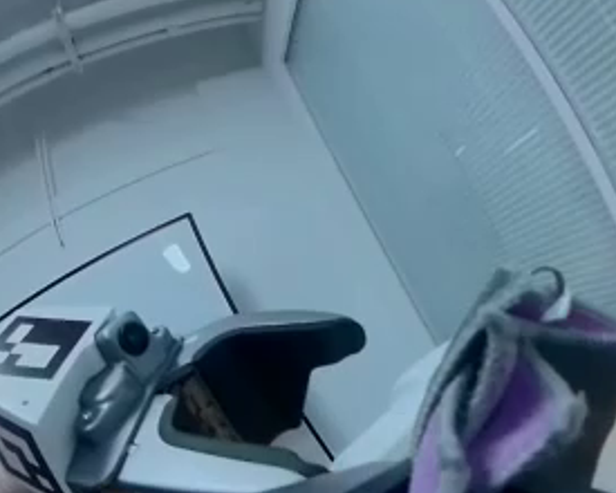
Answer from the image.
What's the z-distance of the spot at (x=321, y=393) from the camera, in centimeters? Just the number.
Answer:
151.9
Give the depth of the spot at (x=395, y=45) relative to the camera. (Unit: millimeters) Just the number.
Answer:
1015
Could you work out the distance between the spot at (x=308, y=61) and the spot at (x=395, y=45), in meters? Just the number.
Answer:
0.710
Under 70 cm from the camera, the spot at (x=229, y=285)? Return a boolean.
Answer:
false
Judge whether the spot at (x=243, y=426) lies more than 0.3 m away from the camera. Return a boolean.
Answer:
false
